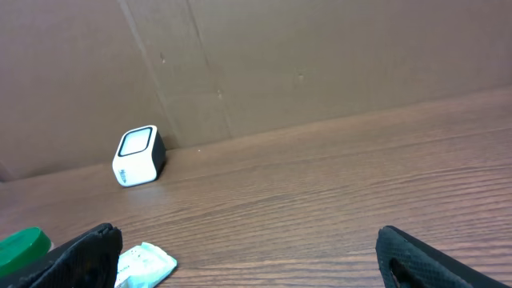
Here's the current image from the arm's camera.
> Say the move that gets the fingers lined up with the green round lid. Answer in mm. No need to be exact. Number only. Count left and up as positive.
[276, -171]
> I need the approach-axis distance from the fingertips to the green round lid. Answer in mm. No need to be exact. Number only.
160
